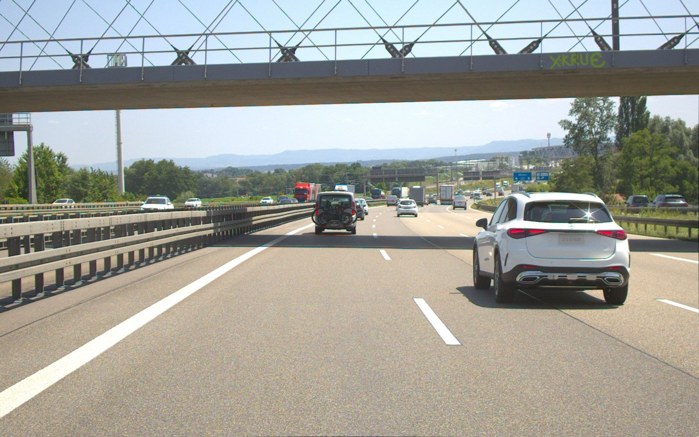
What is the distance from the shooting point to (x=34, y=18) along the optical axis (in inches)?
1762

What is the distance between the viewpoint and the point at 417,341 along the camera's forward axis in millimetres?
13368

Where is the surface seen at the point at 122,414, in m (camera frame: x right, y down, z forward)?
(-1.56, 1.38, 8.65)

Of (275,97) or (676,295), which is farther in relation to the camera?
(275,97)

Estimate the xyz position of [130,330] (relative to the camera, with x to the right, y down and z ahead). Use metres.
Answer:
(-2.47, 1.31, 14.16)

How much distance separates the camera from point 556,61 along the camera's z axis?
40.0 meters

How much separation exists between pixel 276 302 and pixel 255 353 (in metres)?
5.77

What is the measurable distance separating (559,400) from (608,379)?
1.24 metres

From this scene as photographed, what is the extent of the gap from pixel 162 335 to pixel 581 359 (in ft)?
15.0

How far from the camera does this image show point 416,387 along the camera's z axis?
10.0 meters

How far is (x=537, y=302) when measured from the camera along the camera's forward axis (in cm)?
1665

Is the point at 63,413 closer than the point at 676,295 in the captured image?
Yes

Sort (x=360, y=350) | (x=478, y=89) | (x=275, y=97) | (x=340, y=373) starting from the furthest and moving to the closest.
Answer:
1. (x=275, y=97)
2. (x=478, y=89)
3. (x=360, y=350)
4. (x=340, y=373)

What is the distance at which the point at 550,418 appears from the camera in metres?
8.67

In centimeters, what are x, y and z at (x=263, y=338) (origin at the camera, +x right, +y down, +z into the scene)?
(-90, 133, 1345)

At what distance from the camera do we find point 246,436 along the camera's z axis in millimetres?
7942

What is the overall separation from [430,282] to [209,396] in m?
13.3

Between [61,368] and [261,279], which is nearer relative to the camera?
[61,368]

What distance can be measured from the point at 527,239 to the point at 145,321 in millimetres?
5167

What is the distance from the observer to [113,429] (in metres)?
8.16

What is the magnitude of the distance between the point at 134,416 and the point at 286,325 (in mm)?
6187

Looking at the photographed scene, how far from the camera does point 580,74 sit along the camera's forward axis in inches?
1579

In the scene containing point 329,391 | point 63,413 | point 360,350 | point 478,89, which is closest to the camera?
point 63,413
